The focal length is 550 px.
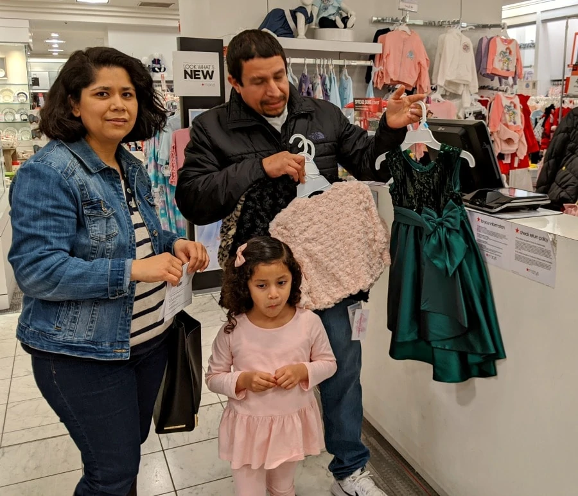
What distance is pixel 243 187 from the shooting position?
1.66 metres

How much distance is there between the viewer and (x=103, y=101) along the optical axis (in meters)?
1.37

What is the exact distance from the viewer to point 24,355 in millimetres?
3689

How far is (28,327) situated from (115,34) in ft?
29.8

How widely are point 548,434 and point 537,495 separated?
0.71ft

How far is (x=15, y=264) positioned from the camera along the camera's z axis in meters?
1.28

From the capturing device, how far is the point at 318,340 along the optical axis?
179 centimetres

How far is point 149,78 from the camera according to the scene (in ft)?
4.95

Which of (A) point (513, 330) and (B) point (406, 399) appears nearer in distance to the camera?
(A) point (513, 330)

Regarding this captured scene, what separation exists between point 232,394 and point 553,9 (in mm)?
9247

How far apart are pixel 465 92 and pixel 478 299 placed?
4.18 meters

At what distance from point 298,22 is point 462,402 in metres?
3.33

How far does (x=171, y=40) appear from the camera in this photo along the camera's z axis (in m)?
9.73

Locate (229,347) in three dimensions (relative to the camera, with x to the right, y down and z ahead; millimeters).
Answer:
(-191, 321, 1771)

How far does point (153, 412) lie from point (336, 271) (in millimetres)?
735

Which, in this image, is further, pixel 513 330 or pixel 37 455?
pixel 37 455

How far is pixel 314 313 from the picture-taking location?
6.05 feet

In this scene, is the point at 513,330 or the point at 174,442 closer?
the point at 513,330

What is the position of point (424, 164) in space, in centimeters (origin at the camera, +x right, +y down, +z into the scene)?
(53, -33, 214)

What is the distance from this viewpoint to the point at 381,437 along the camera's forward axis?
8.38ft

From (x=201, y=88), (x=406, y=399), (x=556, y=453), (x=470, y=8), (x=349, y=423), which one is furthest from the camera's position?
(x=470, y=8)

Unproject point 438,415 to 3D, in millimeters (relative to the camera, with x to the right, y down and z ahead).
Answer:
(576, 646, 2123)

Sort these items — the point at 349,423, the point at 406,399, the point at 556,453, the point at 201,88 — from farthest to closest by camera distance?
the point at 201,88 > the point at 406,399 > the point at 349,423 > the point at 556,453
